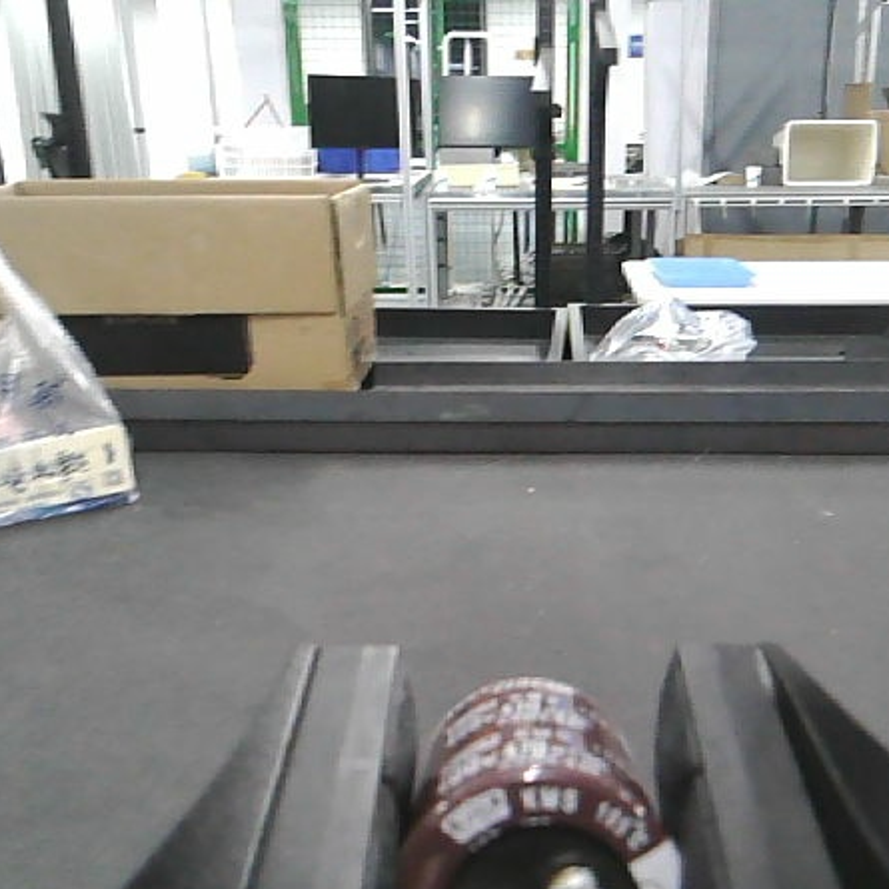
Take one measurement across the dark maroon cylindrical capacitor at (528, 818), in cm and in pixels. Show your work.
Real span ≈ 2.3 cm
Edge pixels: (416, 818), (658, 818)
Span in the image = 658 - 416 = 242 px
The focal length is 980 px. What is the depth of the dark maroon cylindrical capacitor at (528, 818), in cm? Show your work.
Depth = focal length · real span / span in the image = 980 · 2.3 / 242 = 9.3 cm
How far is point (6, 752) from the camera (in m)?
0.609
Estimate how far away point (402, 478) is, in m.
1.027
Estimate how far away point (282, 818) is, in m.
0.086
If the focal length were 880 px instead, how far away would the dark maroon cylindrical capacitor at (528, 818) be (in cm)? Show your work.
Depth = focal length · real span / span in the image = 880 · 2.3 / 242 = 8.4 cm
